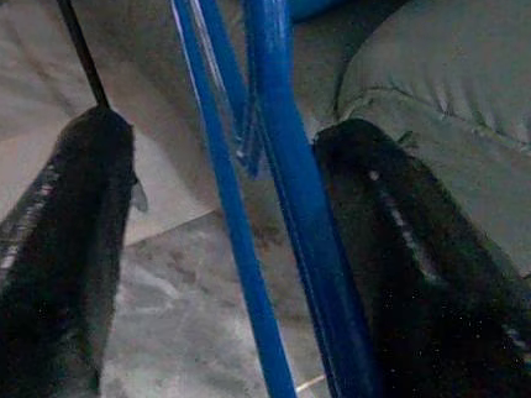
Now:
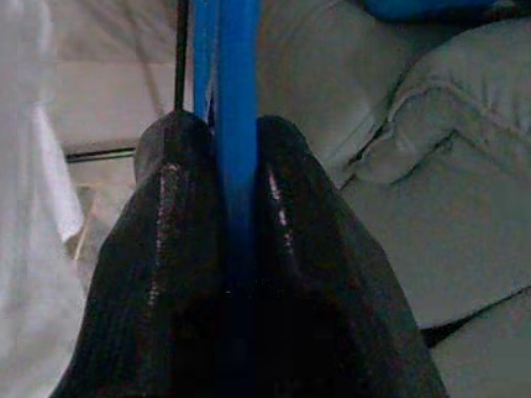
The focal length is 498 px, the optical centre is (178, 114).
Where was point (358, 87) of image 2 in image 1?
[298, 105]
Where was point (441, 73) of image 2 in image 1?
[380, 81]
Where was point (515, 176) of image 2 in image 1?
[496, 168]
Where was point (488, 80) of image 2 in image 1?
[432, 78]
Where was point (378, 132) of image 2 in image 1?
hidden
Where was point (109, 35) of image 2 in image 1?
[26, 100]
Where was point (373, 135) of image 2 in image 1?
hidden
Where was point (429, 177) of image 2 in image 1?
hidden
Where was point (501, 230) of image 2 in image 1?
[500, 219]
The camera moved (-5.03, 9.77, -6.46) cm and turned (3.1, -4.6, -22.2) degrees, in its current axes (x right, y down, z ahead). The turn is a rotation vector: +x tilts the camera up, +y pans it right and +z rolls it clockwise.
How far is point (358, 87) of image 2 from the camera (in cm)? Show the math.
Same point in image 1: (298, 105)
Lens distortion: small
Without the rotation = (298, 105) rotated by (-3.1, 4.6, 22.2) degrees = (330, 186)
Parallax in y = 186 - 87 = 99 px
Pixels from centre = 186 - 114 = 72 px
Depth = (focal length × move down - pixels from centre × move ahead) / parallax = (498 × 9.77 - 72 × (-6.46)) / 99 = (4865.46 - (-465.12)) / 99 = 5330.58 / 99 = 53.8 cm
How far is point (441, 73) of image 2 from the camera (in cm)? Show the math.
Same point in image 1: (380, 81)
Lens distortion: small
Without the rotation = (380, 81) rotated by (-3.1, 4.6, 22.2) degrees = (420, 196)
Parallax in y = 196 - 73 = 123 px
Pixels from centre = 196 - 114 = 82 px
Depth = (focal length × move down - pixels from centre × move ahead) / parallax = (498 × 9.77 - 82 × (-6.46)) / 123 = (4865.46 - (-529.72)) / 123 = 5395.18 / 123 = 43.9 cm
